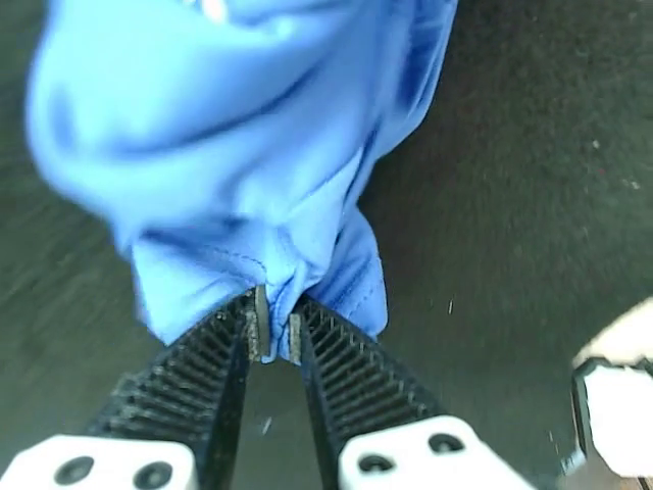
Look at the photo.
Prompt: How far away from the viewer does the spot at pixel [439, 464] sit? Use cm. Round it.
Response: 7 centimeters

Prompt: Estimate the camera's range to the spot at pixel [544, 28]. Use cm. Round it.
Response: 15 centimeters

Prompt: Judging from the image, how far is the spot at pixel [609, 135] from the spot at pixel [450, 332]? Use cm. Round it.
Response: 9 centimeters

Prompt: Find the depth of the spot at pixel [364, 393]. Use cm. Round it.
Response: 9 centimeters

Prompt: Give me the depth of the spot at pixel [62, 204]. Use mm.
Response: 180 millimeters

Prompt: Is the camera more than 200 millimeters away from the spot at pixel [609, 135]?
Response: no

